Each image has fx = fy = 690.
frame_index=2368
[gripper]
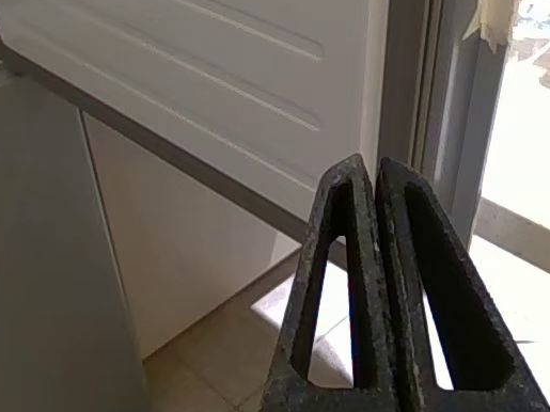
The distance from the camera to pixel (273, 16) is 42.2cm.
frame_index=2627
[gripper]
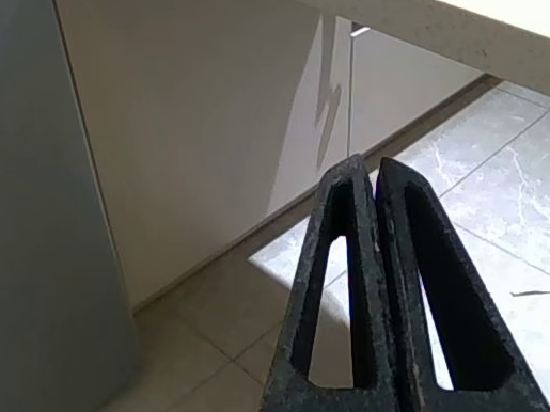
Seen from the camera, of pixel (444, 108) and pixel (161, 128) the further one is pixel (444, 108).
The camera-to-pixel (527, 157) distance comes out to 155.5cm.
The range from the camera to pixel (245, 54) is 109.8cm.
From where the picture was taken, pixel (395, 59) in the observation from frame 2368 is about 37.7cm away.
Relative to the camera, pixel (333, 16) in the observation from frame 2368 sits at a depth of 38.9cm.
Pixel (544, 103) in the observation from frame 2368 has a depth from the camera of 59.2cm.
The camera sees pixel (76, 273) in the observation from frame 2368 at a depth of 94.6cm.
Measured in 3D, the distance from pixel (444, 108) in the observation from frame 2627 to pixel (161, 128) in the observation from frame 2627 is 88.4cm.
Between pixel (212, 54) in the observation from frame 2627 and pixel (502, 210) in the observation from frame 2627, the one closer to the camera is pixel (212, 54) in the observation from frame 2627.
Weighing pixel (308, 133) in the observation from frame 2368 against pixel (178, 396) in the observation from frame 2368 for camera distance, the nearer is pixel (308, 133) in the observation from frame 2368.
